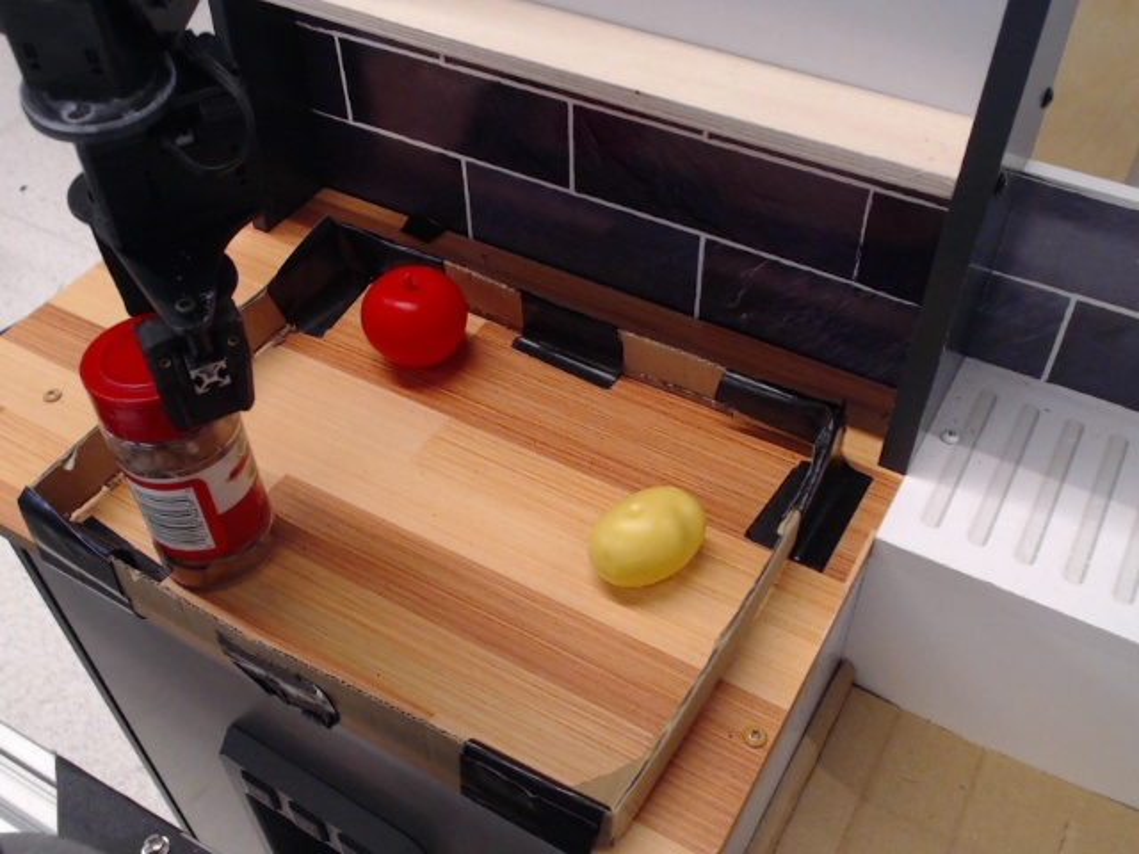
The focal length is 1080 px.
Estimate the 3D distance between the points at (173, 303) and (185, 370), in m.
0.028
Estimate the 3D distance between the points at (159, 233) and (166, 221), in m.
0.005
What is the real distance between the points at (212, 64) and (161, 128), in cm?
2.4
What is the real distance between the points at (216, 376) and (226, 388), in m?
0.031
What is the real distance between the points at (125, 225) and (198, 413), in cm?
6.9
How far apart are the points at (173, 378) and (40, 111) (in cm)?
8.2
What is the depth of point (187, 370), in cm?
32.5
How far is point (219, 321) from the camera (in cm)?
31.9
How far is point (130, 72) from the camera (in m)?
0.279
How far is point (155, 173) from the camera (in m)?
0.303
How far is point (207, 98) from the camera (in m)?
0.295
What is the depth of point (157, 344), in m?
0.313
